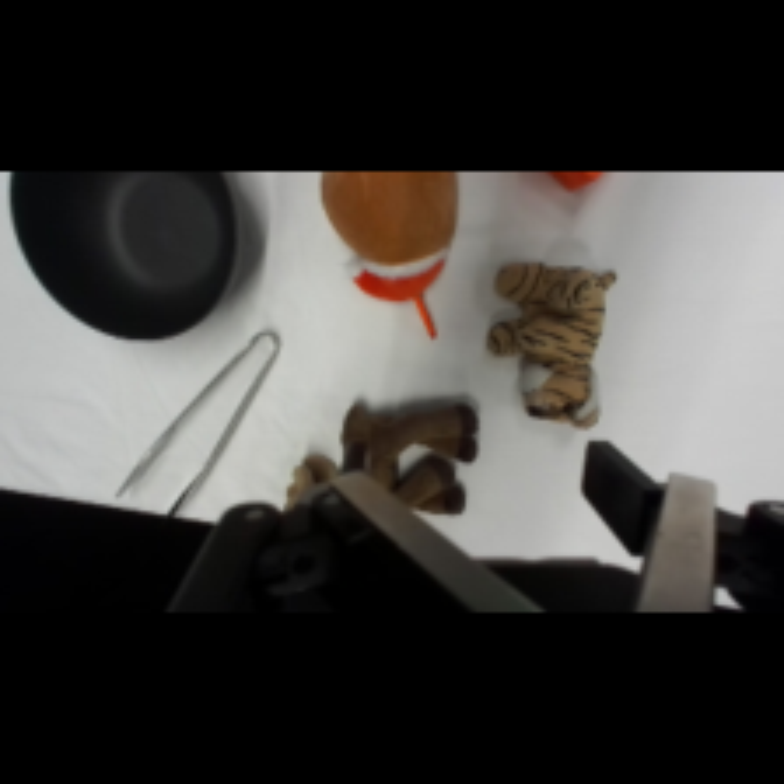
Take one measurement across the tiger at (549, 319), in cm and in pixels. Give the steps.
True span ≈ 11.9 cm
Endpoints: (538, 413), (556, 267)
Apparent span = √((556 − 538)² + (413 − 267)²) = 147 px
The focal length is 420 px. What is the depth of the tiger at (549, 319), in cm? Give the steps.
Distance from the camera = focal length × true span ÷ apparent span = 420 × 11.9 ÷ 147 = 34.0 cm
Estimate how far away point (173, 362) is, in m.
0.412
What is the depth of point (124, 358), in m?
0.415
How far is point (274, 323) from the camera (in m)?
0.396
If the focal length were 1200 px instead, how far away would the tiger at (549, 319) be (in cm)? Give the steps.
Distance from the camera = focal length × true span ÷ apparent span = 1200 × 11.9 ÷ 147 = 97.1 cm
